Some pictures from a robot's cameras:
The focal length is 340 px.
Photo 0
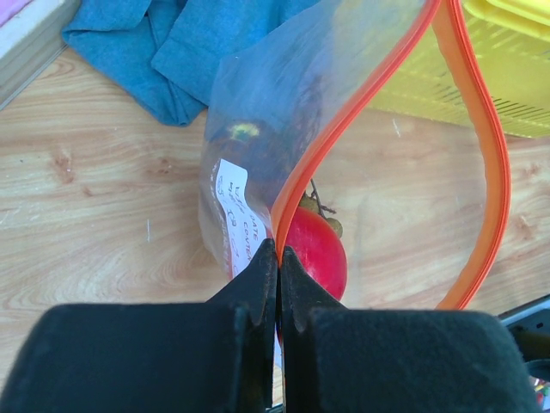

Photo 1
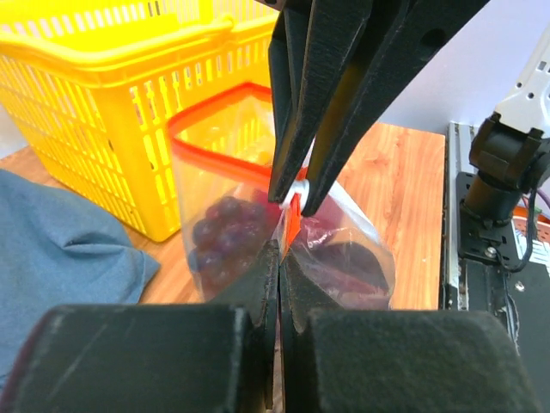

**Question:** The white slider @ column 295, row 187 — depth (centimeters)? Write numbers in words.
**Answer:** fourteen centimetres

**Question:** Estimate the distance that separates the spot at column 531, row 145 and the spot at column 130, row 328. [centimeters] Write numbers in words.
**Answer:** forty-five centimetres

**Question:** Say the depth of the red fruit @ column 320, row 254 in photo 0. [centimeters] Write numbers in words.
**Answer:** twenty centimetres

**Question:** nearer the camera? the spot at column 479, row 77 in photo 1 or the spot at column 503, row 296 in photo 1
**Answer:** the spot at column 503, row 296 in photo 1

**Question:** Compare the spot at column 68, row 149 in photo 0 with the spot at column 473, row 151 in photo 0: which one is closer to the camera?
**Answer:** the spot at column 68, row 149 in photo 0

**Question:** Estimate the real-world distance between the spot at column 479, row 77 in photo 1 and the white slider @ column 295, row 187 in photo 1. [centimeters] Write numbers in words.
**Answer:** sixty-nine centimetres

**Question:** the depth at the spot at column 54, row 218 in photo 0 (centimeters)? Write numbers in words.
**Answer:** thirty-one centimetres

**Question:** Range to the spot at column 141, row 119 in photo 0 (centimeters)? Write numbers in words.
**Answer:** thirty-four centimetres

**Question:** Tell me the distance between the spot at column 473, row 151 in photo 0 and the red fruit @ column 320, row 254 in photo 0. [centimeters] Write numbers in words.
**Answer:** forty-three centimetres

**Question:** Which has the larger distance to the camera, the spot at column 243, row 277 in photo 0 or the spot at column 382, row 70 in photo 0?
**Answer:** the spot at column 382, row 70 in photo 0

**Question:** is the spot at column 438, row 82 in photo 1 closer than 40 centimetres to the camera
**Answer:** no

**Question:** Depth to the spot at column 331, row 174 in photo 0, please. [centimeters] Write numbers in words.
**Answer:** forty-two centimetres

